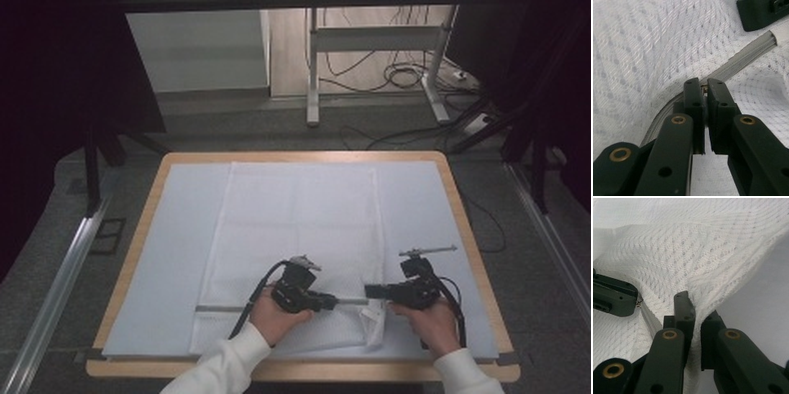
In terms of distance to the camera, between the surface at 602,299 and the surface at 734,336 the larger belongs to the surface at 602,299.
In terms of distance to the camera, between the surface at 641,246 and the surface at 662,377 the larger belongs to the surface at 641,246.
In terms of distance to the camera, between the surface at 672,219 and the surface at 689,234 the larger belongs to the surface at 672,219.
